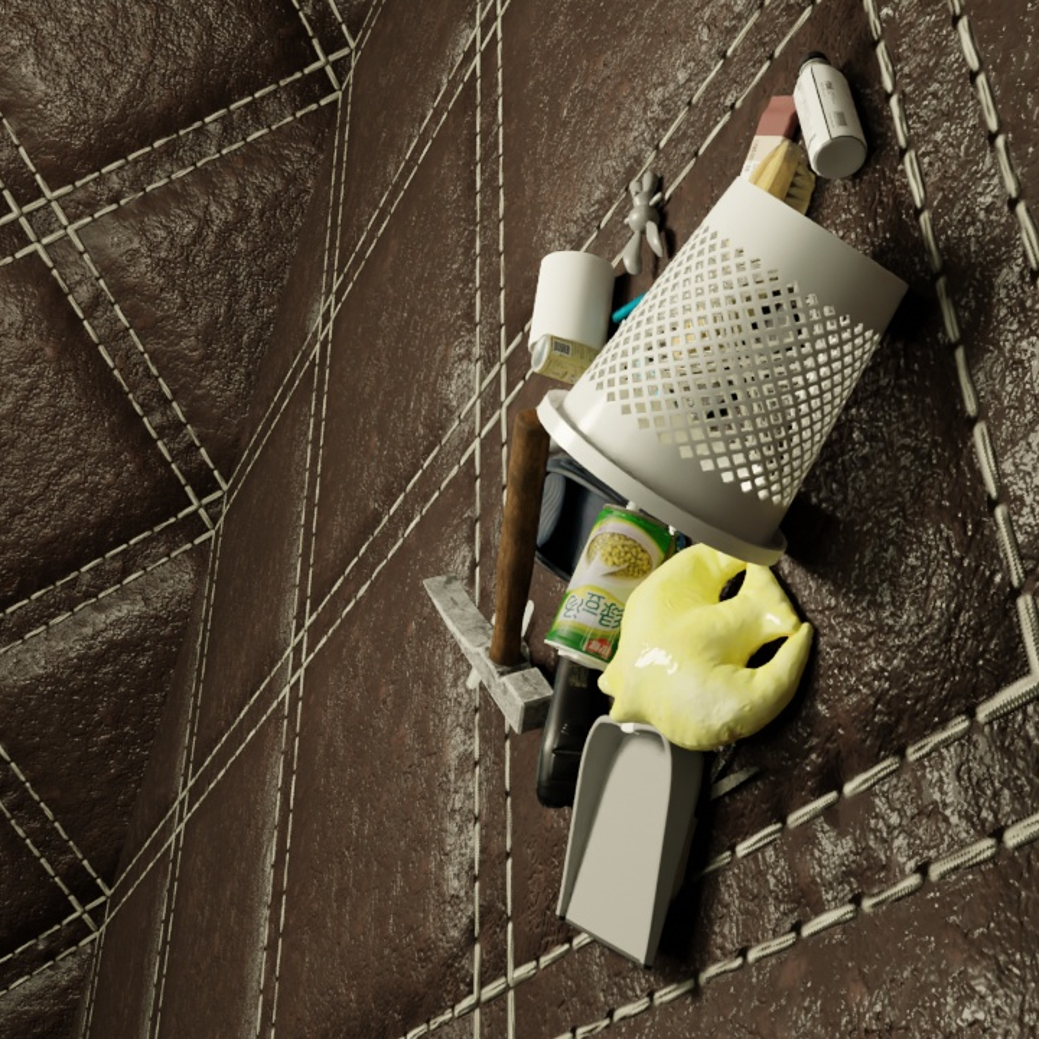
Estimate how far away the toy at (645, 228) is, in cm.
124.3
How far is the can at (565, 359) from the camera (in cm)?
123.7
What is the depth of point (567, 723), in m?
1.09
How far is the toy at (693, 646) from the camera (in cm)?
92.9
